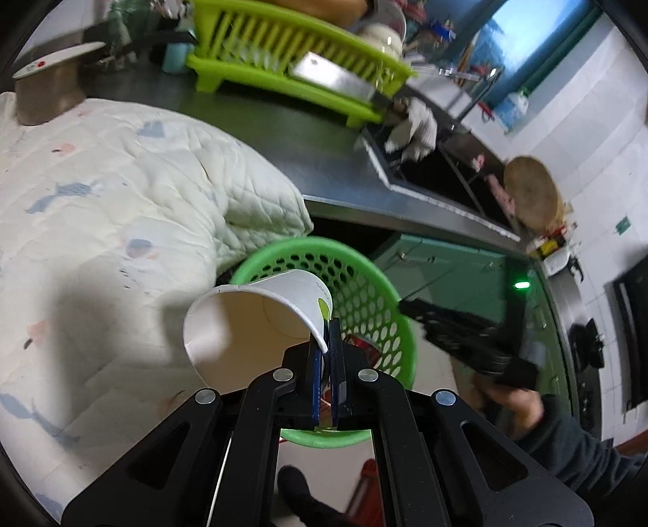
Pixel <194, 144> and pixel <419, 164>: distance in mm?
Roughly 495mm.
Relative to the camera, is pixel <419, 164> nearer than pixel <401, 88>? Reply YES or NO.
YES.
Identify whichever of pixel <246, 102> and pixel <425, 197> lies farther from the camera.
Pixel <425, 197>.
